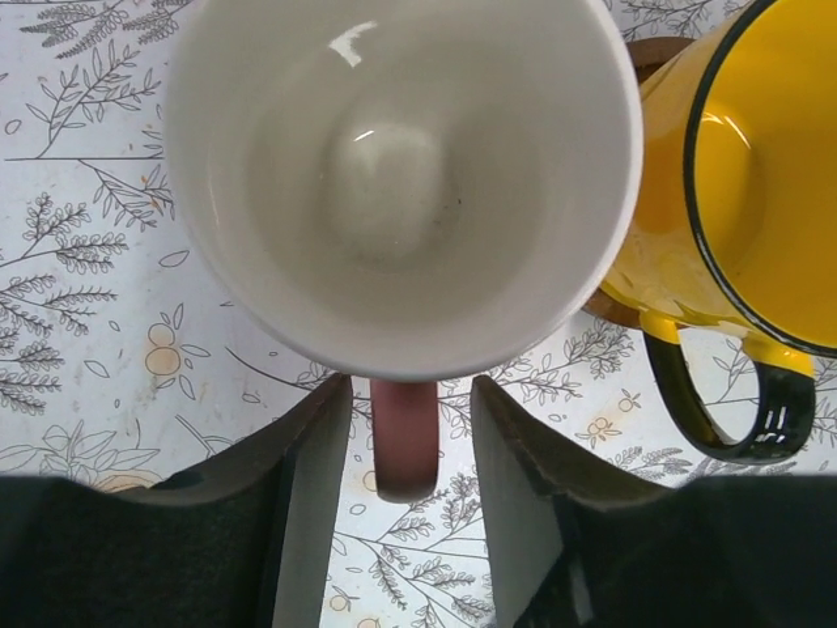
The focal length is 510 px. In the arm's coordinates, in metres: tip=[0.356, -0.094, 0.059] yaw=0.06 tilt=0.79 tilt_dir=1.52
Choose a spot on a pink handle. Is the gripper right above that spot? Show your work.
Pink handle: at (406, 408)
Going straight down, the gripper lands at: (408, 384)
Offset right in the image ≈ -0.002 m
Offset up in the image ≈ -0.002 m
Image right, in the arm's axes = (cos(yaw), sin(yaw)) = (cos(0.06), sin(0.06)) = (0.998, 0.060)
Image up, in the arm's axes = (-sin(yaw), cos(yaw)) = (-0.060, 0.998)
Move = offset right × image right + offset up × image up = -0.002 × (0.998, 0.060) + (-0.002) × (-0.060, 0.998) = (-0.002, -0.002) m
Goal = tip + move = (0.356, -0.094) + (-0.002, -0.002) = (0.354, -0.096) m
Length of the move = √((-0.002)² + (-0.002)²) = 0.003 m
Lined up (within 0.02 m)? 0.003 < 0.02, so yes
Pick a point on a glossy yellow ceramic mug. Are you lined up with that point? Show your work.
Glossy yellow ceramic mug: at (727, 249)
Going straight down, the gripper lands at: (408, 384)
Offset right in the image ≈ 0.124 m
Offset up in the image ≈ 0.042 m
Image right, in the arm's axes = (cos(yaw), sin(yaw)) = (cos(0.06), sin(0.06)) = (0.998, 0.060)
Image up, in the arm's axes = (-sin(yaw), cos(yaw)) = (-0.060, 0.998)
Move = offset right × image right + offset up × image up = 0.124 × (0.998, 0.060) + 0.042 × (-0.060, 0.998) = (0.121, 0.049) m
Goal = tip + move = (0.356, -0.094) + (0.121, 0.049) = (0.477, -0.045) m
Length of the move = √(0.121² + 0.049²) = 0.131 m
Lined up (within 0.02 m)? 0.131 ≥ 0.02, so no
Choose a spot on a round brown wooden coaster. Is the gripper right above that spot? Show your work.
Round brown wooden coaster: at (649, 52)
Going straight down, the gripper lands at: (408, 384)
Offset right in the image ≈ 0.092 m
Offset up in the image ≈ 0.113 m
Image right, in the arm's axes = (cos(yaw), sin(yaw)) = (cos(0.06), sin(0.06)) = (0.998, 0.060)
Image up, in the arm's axes = (-sin(yaw), cos(yaw)) = (-0.060, 0.998)
Move = offset right × image right + offset up × image up = 0.092 × (0.998, 0.060) + 0.113 × (-0.060, 0.998) = (0.085, 0.118) m
Goal = tip + move = (0.356, -0.094) + (0.085, 0.118) = (0.441, 0.024) m
Length of the move = √(0.085² + 0.118²) = 0.145 m
Lined up (within 0.02 m)? 0.145 ≥ 0.02, so no
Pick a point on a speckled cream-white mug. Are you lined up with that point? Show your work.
Speckled cream-white mug: at (406, 175)
Going straight down, the gripper lands at: (408, 384)
Offset right in the image ≈ 0.001 m
Offset up in the image ≈ 0.061 m
Image right, in the arm's axes = (cos(yaw), sin(yaw)) = (cos(0.06), sin(0.06)) = (0.998, 0.060)
Image up, in the arm's axes = (-sin(yaw), cos(yaw)) = (-0.060, 0.998)
Move = offset right × image right + offset up × image up = 0.001 × (0.998, 0.060) + 0.061 × (-0.060, 0.998) = (-0.003, 0.061) m
Goal = tip + move = (0.356, -0.094) + (-0.003, 0.061) = (0.353, -0.033) m
Length of the move = √((-0.003)² + 0.061²) = 0.061 m
Lined up (within 0.02 m)? 0.061 ≥ 0.02, so no
